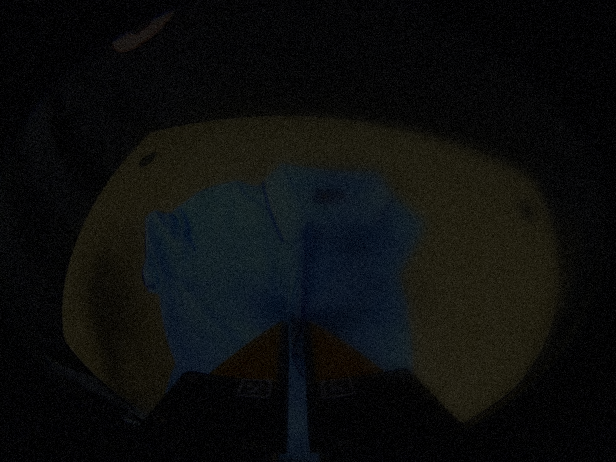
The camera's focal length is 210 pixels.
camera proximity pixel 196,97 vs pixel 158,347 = pixel 158,347
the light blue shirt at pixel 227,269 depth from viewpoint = 22 centimetres
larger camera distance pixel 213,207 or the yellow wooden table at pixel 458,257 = pixel 213,207
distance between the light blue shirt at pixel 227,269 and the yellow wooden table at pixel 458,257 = 30 centimetres
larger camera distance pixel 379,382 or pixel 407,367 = pixel 407,367
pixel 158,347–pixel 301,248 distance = 25 centimetres
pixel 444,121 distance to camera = 28 centimetres
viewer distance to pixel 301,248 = 22 centimetres
